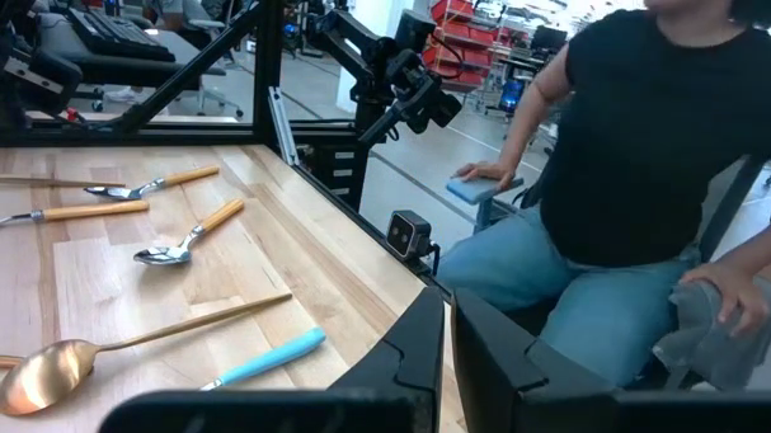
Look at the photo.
The off-center distance of the thin all-gold spoon at column 48, row 373 from the gripper centerline is 9.7 inches left.
Only counting the approach direction, the light-blue handle at column 302, row 343 is forward of the fingertip plane by 7.4 inches.
The side-to-side move that centers the gripper on the light-blue handle at column 302, row 343 is 3.9 inches left.
The camera's distance to the thin all-gold spoon at column 48, row 373 comes out to 10.5 inches.
In the gripper frame, the vertical correction needed to align with the thin all-gold spoon at column 48, row 373 is 4.8 inches down.
